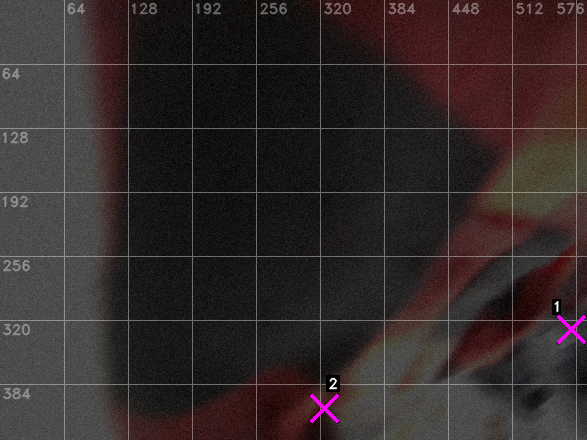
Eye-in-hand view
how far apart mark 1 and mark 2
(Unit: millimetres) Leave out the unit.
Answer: 181
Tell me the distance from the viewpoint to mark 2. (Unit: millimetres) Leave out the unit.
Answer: 68
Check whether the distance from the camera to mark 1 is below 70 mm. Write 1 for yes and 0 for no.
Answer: 0
